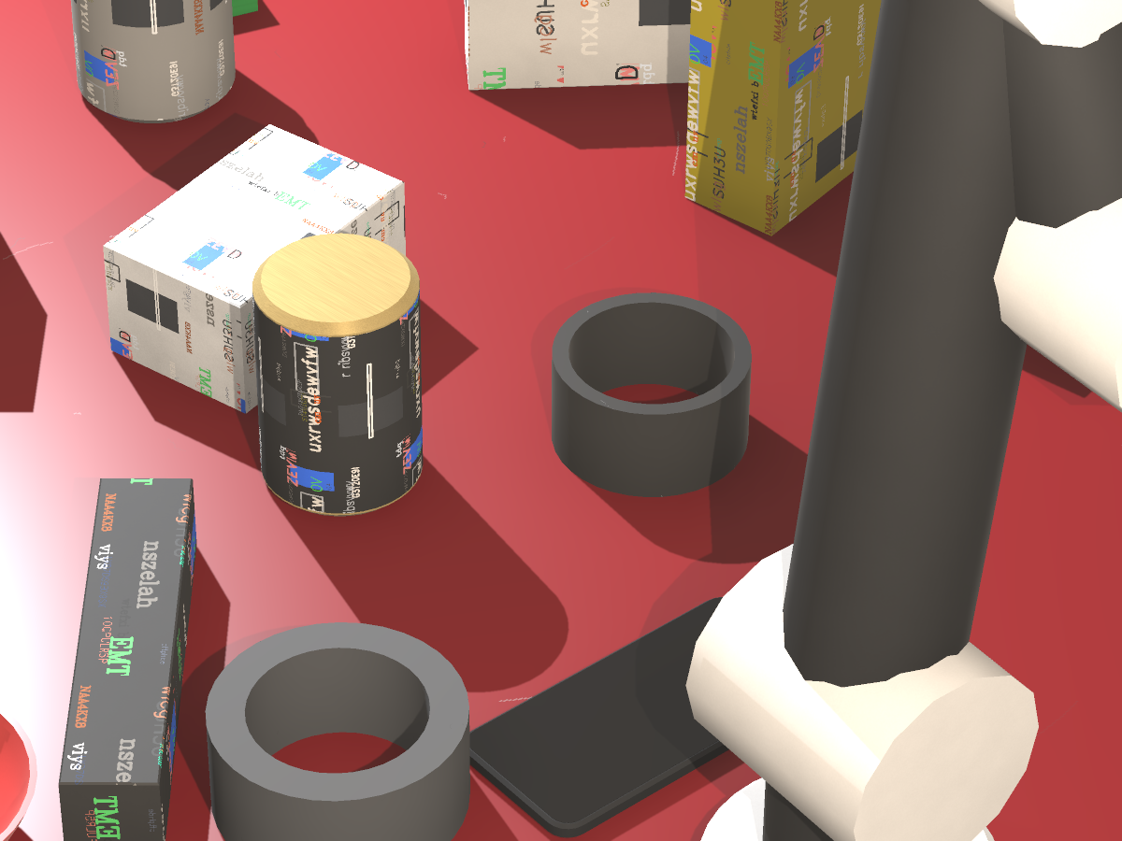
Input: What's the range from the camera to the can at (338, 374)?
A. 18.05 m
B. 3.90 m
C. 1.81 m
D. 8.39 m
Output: C.
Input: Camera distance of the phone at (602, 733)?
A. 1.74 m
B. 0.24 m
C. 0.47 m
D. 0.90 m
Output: A.
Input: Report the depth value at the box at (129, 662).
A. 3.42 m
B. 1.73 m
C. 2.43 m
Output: B.
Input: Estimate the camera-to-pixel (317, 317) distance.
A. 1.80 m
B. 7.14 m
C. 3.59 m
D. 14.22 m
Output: A.
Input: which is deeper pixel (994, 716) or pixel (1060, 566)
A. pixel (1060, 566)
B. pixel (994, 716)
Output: A.
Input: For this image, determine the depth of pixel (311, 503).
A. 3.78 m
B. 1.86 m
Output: B.
